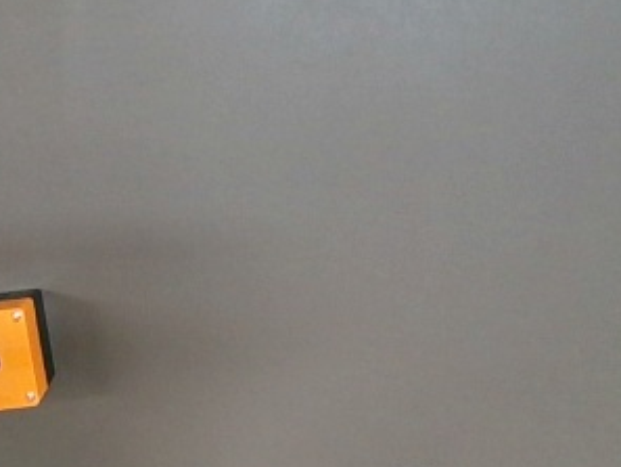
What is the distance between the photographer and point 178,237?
2.146 ft

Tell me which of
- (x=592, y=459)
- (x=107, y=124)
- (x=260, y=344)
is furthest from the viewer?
(x=592, y=459)

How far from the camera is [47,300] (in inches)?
25.66

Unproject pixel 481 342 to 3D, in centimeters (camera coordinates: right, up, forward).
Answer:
(13.9, -8.9, 69.6)

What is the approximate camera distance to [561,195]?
0.680 metres

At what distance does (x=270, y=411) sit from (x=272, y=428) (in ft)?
0.049

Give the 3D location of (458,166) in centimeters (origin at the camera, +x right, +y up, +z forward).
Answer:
(11.7, 5.4, 66.7)

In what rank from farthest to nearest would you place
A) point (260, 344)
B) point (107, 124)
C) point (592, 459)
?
1. point (592, 459)
2. point (260, 344)
3. point (107, 124)

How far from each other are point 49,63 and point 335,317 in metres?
0.310

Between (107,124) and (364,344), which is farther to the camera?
(364,344)

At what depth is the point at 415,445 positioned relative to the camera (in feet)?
2.316

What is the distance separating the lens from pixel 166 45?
62.5 centimetres

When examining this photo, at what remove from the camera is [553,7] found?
652mm

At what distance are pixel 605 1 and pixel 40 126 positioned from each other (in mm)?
456

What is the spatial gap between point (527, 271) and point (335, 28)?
0.252 m

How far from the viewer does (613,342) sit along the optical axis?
0.707 meters

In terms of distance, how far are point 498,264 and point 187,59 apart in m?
0.302

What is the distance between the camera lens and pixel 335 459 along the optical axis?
70.2cm

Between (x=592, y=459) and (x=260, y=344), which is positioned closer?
(x=260, y=344)

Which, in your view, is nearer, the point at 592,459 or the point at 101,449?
the point at 101,449

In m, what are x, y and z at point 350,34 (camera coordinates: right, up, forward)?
(0.030, 0.157, 0.639)

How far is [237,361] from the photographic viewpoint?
67.8cm

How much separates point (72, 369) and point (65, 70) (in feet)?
0.813
